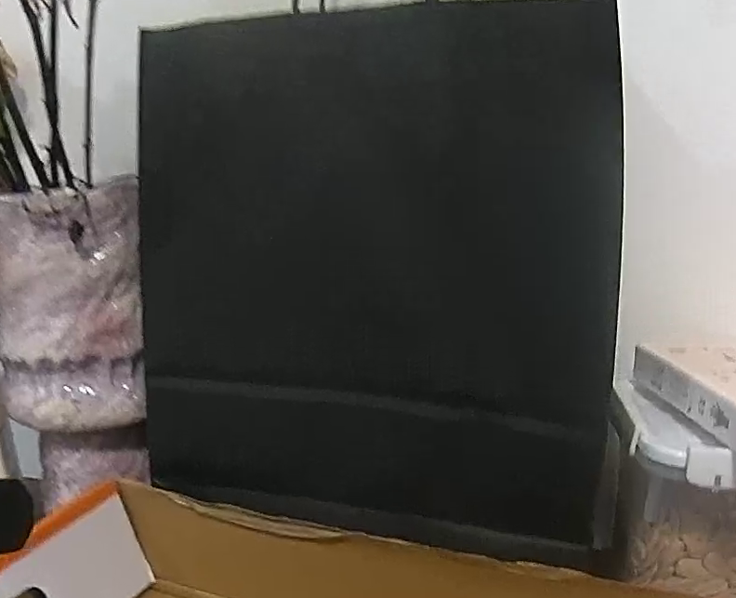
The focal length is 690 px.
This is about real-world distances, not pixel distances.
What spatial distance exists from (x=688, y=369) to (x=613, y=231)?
0.10m

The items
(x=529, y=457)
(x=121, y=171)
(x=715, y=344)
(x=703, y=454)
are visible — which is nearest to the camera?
(x=703, y=454)

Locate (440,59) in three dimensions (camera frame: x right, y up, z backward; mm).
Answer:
(36, 112, -308)

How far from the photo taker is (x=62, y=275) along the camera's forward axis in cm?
36.3

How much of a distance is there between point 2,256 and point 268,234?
162 mm

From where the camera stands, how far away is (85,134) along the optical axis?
383 mm

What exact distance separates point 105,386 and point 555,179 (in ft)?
0.88

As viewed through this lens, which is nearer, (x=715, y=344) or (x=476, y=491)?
(x=476, y=491)

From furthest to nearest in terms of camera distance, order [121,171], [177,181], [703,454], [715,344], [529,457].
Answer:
[121,171] → [715,344] → [177,181] → [529,457] → [703,454]

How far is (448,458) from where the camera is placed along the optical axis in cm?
33.7

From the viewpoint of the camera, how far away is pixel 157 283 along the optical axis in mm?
369

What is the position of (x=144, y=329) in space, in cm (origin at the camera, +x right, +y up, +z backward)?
(-12.5, -1.5, -37.6)

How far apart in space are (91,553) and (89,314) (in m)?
0.14

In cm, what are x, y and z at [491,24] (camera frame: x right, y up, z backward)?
(5.9, 12.7, -29.6)

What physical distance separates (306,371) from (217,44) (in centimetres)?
17.9

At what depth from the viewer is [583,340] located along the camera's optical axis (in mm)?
304

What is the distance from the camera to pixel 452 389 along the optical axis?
0.33 metres

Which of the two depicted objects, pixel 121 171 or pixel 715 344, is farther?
pixel 121 171

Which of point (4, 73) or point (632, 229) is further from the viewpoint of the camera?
point (632, 229)

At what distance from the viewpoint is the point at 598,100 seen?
281 mm

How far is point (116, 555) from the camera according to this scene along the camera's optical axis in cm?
34.9

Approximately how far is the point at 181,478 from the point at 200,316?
0.10 m

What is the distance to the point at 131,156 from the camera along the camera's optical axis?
0.47 m
